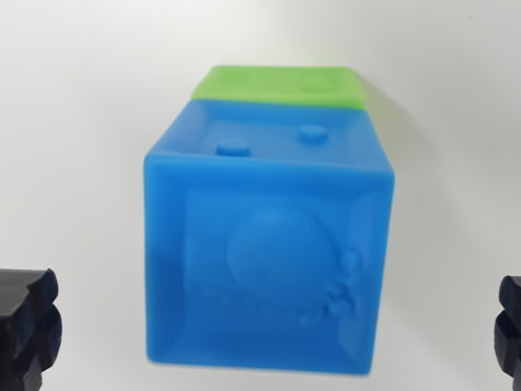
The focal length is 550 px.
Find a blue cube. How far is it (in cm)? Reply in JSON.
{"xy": [267, 195], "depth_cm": 12.3}
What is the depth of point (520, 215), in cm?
24.0
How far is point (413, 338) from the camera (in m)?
0.258
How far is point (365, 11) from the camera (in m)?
0.215
